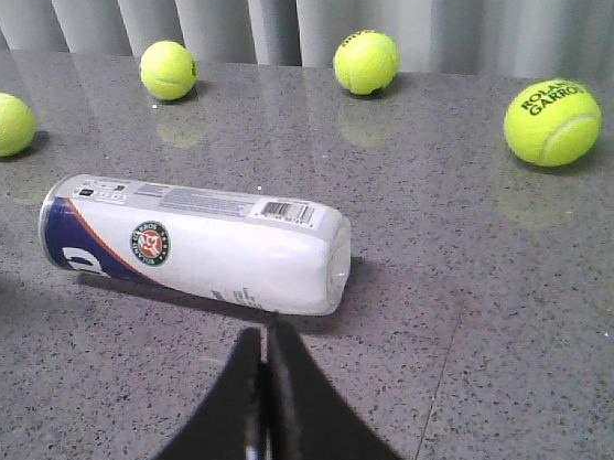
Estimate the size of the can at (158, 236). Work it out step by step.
Actual size ≈ 21.1 cm
Opposite edges: (40, 220), (350, 264)
Size in the image = √((350 - 40)² + (264 - 220)²) = 313 px
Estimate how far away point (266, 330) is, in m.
0.349
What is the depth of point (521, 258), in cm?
37.1
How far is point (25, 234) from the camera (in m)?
0.478
